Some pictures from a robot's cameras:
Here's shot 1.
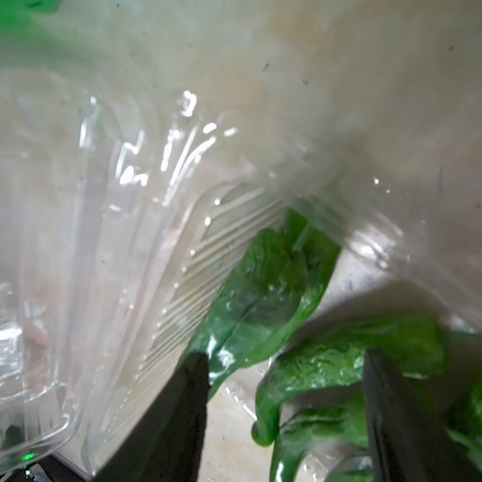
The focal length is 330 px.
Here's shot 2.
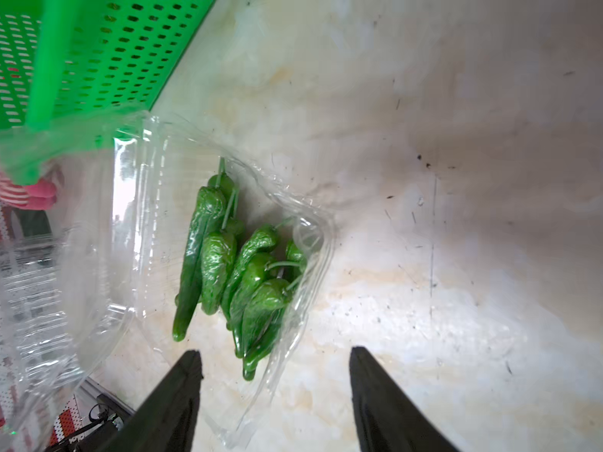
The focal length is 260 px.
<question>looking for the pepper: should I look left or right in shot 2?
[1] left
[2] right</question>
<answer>1</answer>
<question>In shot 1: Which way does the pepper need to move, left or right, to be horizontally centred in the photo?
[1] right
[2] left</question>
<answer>2</answer>
